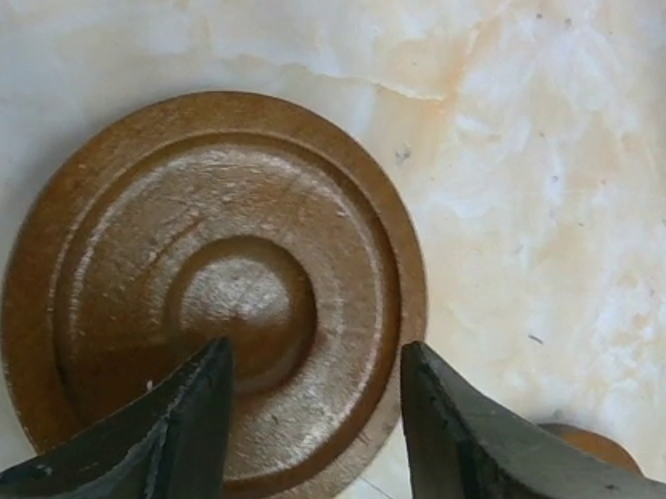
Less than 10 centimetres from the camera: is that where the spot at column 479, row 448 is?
Yep.
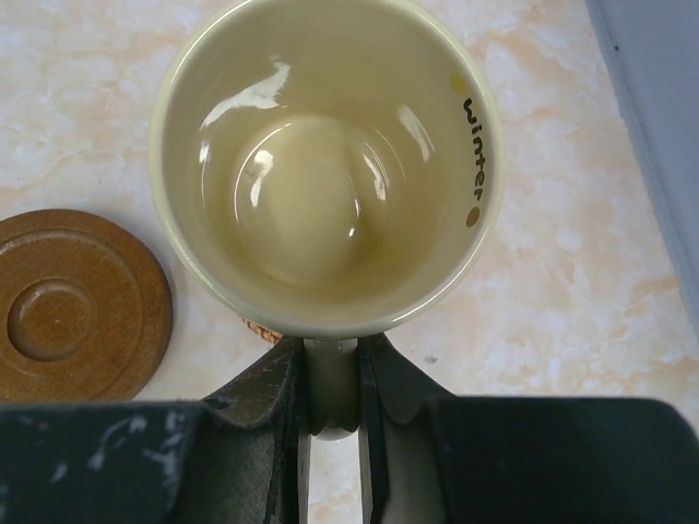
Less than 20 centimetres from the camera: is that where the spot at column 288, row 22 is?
Yep.
